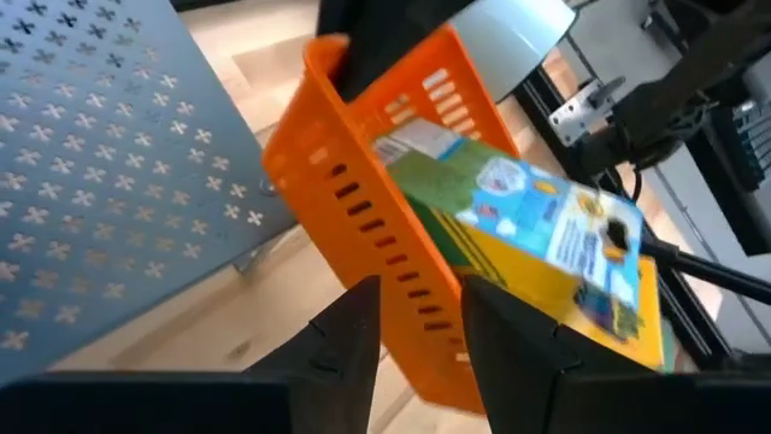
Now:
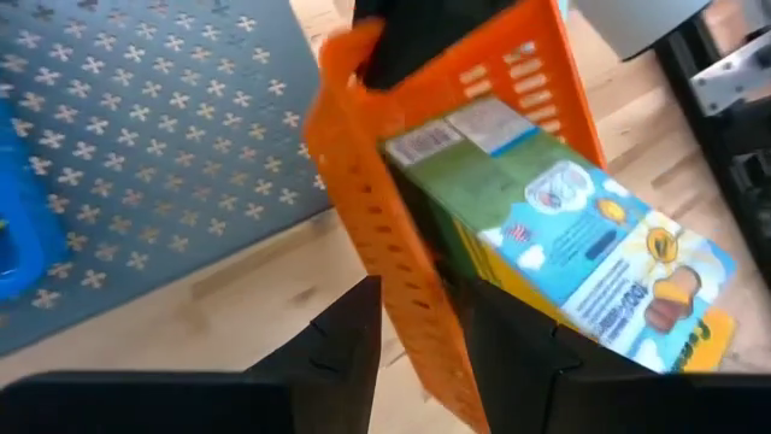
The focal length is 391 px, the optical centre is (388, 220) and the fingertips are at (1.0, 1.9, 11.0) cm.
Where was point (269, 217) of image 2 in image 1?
[207, 256]
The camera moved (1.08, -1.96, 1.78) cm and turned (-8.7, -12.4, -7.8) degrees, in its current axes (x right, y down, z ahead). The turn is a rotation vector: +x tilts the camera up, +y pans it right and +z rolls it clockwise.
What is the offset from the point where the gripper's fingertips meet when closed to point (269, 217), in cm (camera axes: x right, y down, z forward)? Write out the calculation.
In image 1: (207, 256)
Lens distortion: small
Corrected for the turn = (207, 256) rotated by (8.7, 12.4, 7.8) degrees = (302, 178)
Disparity in y = 178 - 217 = -39 px
Pixels from centre = 178 - 220 = -42 px
Depth = (focal length × move down - pixels from centre × move ahead) / disparity = (391 × (-1.96) - (-42) × 1.78) / (-39) = (-766.36 - (-74.76)) / (-39) = -691.6 / (-39) = 17.7 cm
Right of the camera = (x - centre x) × depth / focal length = (269 - 388) × 17.7 / 391 = -5.4 cm
Down from the camera = (y - centre y) × depth / focal length = (217 - 220) × 17.7 / 391 = -0.1 cm
Offset = (right, down, depth) - fingertips = (-5.4, -0.1, 17.7) - (1.0, 1.9, 11.0) = (-6.4, -2.0, 6.7) cm
Would the fingertips close on that exact spot? no
